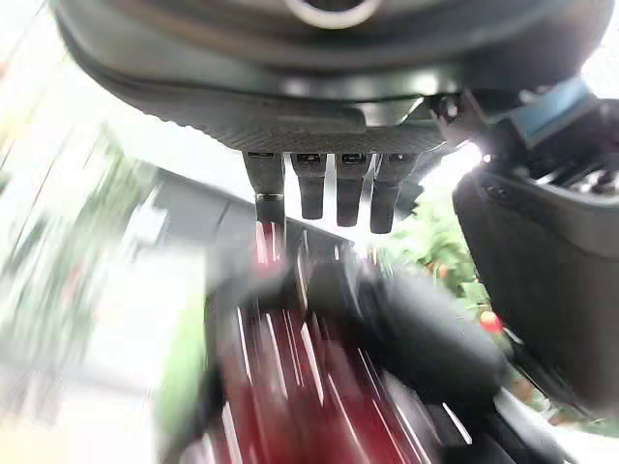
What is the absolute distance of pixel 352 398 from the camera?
80 mm

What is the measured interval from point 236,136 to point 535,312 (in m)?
0.081

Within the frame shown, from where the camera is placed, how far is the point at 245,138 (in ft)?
0.252

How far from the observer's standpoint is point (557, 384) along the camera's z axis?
72 mm

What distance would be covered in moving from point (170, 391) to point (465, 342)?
8.6cm

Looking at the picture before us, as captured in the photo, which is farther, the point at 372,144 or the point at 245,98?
the point at 372,144

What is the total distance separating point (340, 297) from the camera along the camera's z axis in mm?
93

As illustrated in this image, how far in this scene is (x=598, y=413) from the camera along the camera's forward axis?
6.8 cm

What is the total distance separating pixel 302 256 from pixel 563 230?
0.071 m

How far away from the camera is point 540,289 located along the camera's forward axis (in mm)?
60

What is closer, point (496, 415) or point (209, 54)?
point (209, 54)

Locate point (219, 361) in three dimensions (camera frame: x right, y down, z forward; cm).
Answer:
(-3.1, 3.4, 8.4)

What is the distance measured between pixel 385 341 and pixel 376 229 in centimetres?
9.1

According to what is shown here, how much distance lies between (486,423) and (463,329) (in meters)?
0.026

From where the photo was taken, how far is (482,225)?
6.6cm

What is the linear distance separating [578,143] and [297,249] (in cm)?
7.8

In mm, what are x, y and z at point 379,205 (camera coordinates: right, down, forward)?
(29, -21, 159)

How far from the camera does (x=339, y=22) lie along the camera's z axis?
0.133 ft

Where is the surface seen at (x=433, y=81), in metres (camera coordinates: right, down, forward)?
(0.017, -0.026, 0.048)

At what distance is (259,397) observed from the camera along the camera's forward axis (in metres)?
0.078

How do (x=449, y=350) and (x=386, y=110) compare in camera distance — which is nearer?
(x=386, y=110)
